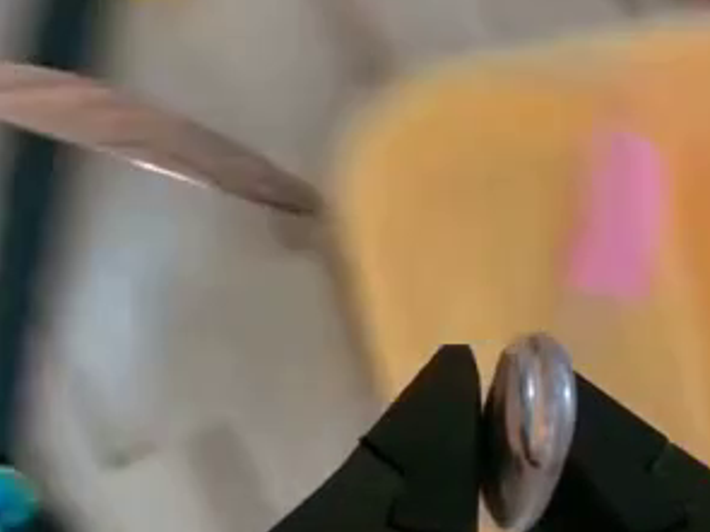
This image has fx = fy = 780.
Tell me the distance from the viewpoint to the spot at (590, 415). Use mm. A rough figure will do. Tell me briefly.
Close to 79 millimetres.
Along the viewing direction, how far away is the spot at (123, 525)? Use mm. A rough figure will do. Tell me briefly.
I'd estimate 262 millimetres.
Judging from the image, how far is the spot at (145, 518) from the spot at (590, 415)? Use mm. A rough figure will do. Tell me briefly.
My estimate is 215 millimetres.
